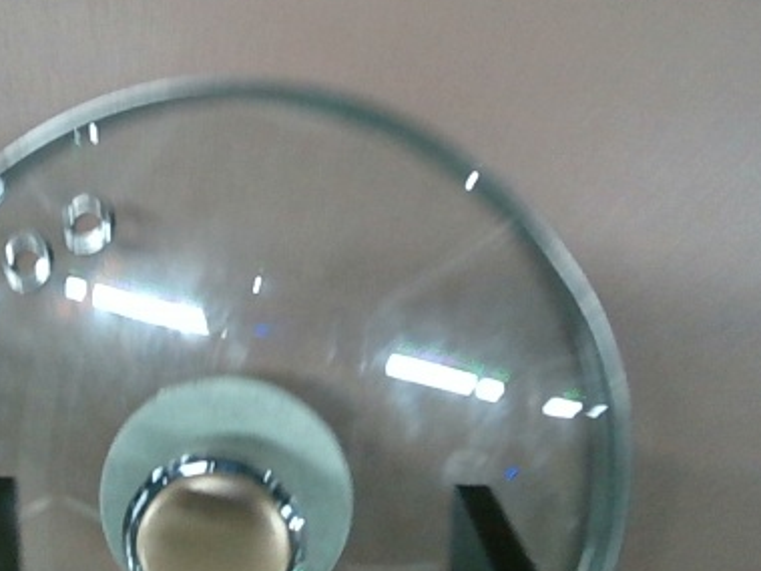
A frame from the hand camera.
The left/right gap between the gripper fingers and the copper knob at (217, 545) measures 0.5 centimeters to the left.
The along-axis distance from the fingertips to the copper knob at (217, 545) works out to 1.9 centimeters.
